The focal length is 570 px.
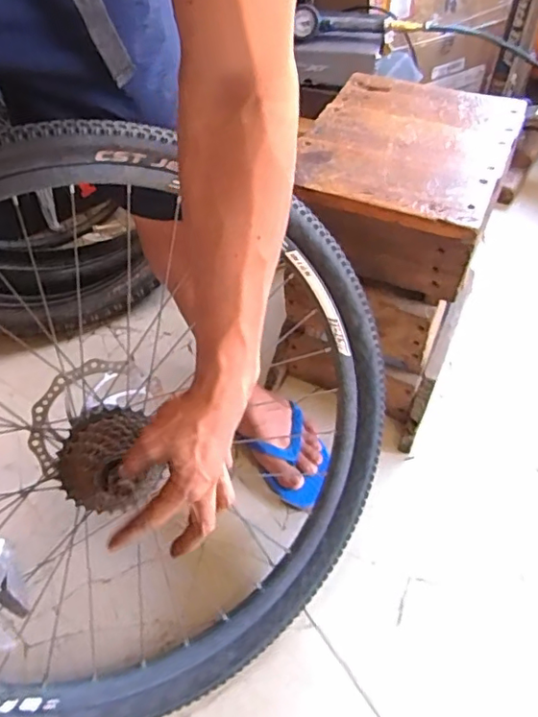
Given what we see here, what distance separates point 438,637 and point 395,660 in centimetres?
6.0

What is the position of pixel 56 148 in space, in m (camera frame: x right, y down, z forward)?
(-0.187, -0.185, 0.468)

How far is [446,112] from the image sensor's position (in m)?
0.765

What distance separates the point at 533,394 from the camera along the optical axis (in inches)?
51.47

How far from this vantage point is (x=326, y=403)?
91.8 centimetres

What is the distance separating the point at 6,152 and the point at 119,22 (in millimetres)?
147

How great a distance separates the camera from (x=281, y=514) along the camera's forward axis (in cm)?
84.8

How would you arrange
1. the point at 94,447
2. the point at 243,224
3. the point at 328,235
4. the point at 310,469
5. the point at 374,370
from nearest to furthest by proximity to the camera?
the point at 243,224 → the point at 94,447 → the point at 328,235 → the point at 374,370 → the point at 310,469

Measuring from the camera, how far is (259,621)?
71.4cm

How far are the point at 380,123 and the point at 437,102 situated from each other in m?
0.101

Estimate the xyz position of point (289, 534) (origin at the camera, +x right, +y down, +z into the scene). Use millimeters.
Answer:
(26, 237, 839)

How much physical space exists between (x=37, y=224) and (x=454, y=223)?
0.959 meters

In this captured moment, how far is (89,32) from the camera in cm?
42.3

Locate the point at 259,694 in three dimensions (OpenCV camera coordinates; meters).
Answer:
(-0.013, 0.378, 0.718)

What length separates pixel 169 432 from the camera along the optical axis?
45.6 cm

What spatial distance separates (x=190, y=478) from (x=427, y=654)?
44.8 cm

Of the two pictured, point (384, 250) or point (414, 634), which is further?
point (414, 634)

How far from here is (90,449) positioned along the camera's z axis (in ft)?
1.745

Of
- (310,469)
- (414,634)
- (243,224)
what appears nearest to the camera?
(243,224)

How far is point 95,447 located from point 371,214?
0.385 metres

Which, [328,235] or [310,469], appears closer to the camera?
[328,235]

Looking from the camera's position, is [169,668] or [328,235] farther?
[169,668]

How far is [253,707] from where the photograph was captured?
71.0 centimetres
